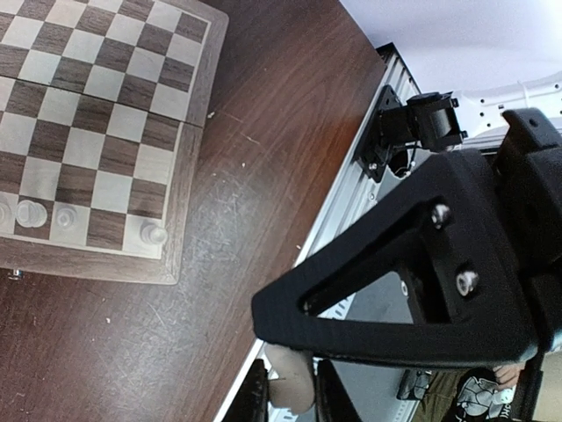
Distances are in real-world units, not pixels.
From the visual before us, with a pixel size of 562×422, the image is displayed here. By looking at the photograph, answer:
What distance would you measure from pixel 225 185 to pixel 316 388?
9.73 inches

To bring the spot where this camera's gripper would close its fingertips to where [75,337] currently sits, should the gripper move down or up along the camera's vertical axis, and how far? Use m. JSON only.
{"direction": "down", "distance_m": 0.049}

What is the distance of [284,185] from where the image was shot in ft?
1.145

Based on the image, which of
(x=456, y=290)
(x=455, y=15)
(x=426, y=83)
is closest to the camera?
(x=456, y=290)

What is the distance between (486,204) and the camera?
0.233 ft

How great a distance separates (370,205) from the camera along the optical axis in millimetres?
452

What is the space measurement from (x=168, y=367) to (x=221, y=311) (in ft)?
0.267

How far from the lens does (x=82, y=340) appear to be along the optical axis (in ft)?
0.662

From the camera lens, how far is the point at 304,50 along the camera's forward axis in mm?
374

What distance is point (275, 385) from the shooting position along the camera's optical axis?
0.267 feet

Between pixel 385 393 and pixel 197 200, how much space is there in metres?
0.500

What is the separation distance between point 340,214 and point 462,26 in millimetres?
452

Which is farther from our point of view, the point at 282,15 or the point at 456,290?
the point at 282,15

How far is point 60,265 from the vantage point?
6.99 inches

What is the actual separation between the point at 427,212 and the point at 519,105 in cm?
36.4

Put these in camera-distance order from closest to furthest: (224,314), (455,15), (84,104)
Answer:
1. (84,104)
2. (224,314)
3. (455,15)

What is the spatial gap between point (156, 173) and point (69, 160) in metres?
0.075

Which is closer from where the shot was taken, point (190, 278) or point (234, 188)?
point (190, 278)

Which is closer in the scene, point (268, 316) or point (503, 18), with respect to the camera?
point (268, 316)

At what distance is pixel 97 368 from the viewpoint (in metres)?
0.207

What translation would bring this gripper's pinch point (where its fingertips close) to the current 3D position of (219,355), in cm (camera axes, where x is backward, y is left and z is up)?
(-19.6, 7.5, -9.2)

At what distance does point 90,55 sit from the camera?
184mm

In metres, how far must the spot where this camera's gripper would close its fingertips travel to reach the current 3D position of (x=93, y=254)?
0.186

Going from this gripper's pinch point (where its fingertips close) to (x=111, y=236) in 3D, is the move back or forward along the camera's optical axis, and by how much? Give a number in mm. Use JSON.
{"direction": "forward", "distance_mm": 112}

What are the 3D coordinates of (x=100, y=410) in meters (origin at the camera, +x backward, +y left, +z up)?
(-0.203, 0.180, -0.181)

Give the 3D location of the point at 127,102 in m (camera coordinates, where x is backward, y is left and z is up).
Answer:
(-0.210, 0.135, 0.099)

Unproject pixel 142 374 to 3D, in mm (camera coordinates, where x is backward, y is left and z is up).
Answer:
(-235, 141, -148)
